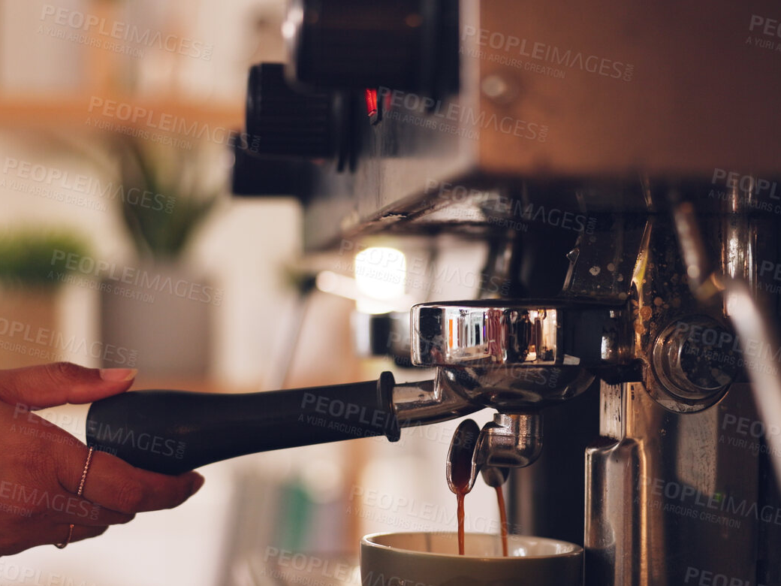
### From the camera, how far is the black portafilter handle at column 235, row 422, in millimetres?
626 mm.

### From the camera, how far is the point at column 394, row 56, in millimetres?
524 mm.

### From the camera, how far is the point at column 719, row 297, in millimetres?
635 mm.

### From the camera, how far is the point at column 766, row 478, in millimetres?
649 mm.

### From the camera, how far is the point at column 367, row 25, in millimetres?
523 mm.

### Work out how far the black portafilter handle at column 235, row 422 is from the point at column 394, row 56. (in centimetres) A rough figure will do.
17 cm.

